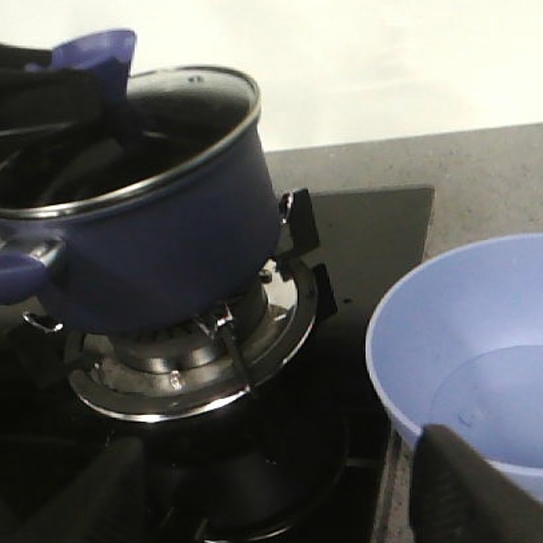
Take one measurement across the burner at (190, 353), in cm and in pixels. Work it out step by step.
Real span: about 16.2 cm
Edge pixels: (79, 396), (315, 307)
Span in pixels = sqrt((315 - 79)^2 + (396 - 307)^2) = 252 px
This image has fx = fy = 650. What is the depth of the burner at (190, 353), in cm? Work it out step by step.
Depth = focal length * real span / span in pixels = 650 * 16.2 / 252 = 41.8 cm
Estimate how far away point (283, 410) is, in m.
0.38
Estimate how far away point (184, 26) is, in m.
0.59
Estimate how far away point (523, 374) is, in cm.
33.8
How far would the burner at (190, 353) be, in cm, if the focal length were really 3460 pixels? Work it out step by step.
Depth = focal length * real span / span in pixels = 3460 * 16.2 / 252 = 222.4 cm
